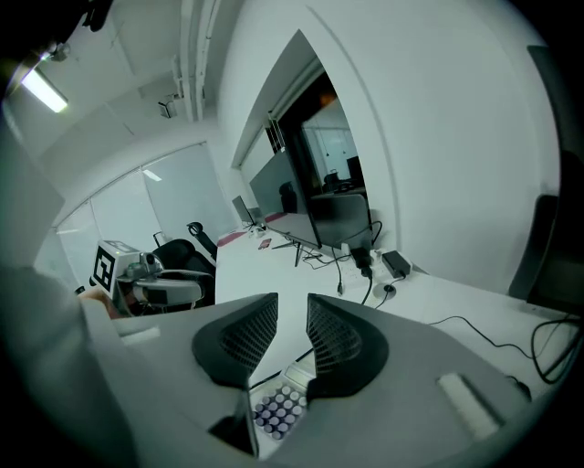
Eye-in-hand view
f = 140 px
Q1. Roughly how far is the surface at (186, 211) from the surface at (258, 111) in the actual scene? No need to be exact. Reply in plain English.
A1. It comes to 75 inches.

Q2. Roughly how far is the surface at (360, 292) from the surface at (333, 207) in the actual scene? No need to be exact. Reply in plain English.
A2. It comes to 12 inches.

Q3. Roughly how far is the surface at (359, 301) from the surface at (349, 134) in the actual scene? No need to be exact. Reply in plain English.
A3. It comes to 31 inches.

Q4. Please report the distance between the lens and the surface at (186, 211). No need to be exact. Reply in plain English.
A4. Depth: 76 inches.

Q5. From this vantage point, how far off is the surface at (349, 134)? No need to be exact. Reply in plain English.
A5. The surface at (349, 134) sits about 25 inches away.

Q6. Is the surface at (360, 292) or is the surface at (179, 225) the farther one from the camera? Reply in plain English.
A6. The surface at (179, 225) is farther.

Q7. Distance of the surface at (258, 111) from the lens? No need to be exact. Reply in plain English.
A7. It's 35 inches away.

Q8. Camera-to-surface at (359, 301) range? No need to be exact. Reply in plain English.
A8. Around 13 inches.

